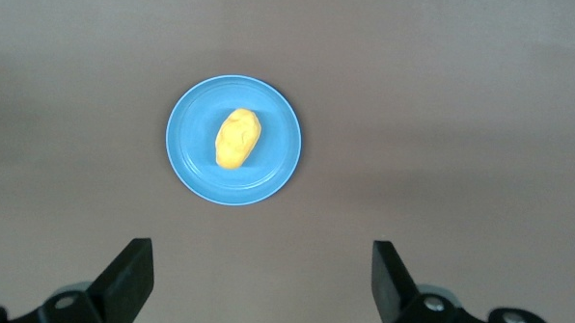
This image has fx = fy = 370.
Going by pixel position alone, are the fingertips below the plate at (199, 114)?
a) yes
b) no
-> a
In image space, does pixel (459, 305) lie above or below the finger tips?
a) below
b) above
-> a
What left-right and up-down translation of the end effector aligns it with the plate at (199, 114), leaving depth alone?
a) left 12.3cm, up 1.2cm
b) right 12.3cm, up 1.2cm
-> a
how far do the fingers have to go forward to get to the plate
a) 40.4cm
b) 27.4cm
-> a
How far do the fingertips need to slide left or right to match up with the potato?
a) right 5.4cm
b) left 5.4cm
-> b
